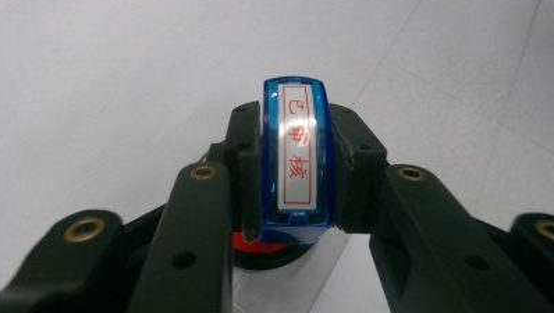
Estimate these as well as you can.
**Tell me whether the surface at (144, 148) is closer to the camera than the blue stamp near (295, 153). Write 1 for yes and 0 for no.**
0

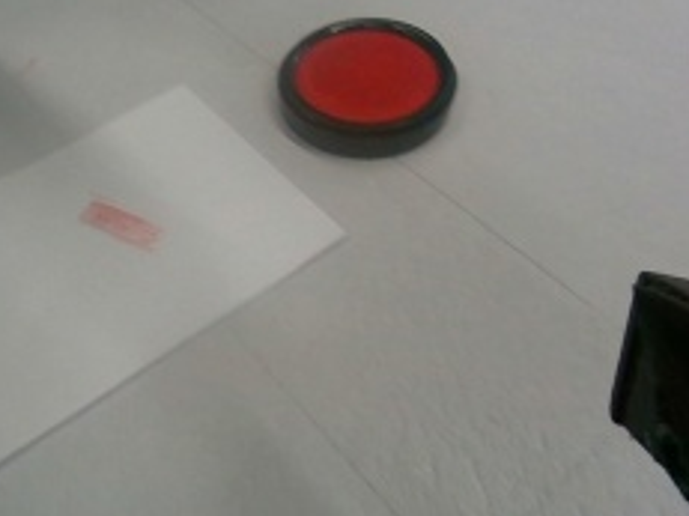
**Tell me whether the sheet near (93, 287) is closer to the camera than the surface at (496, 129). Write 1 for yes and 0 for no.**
1

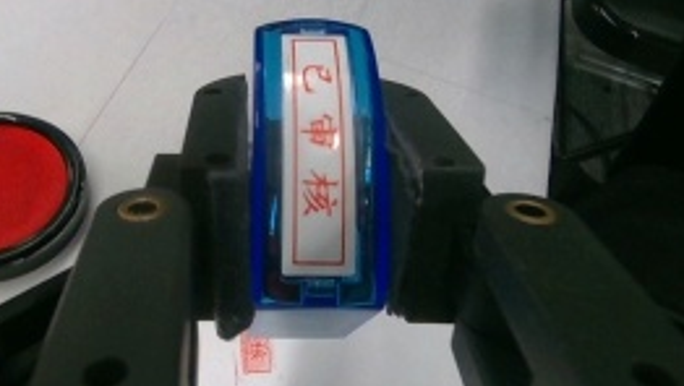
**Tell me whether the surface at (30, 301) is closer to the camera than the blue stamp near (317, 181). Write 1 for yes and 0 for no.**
1

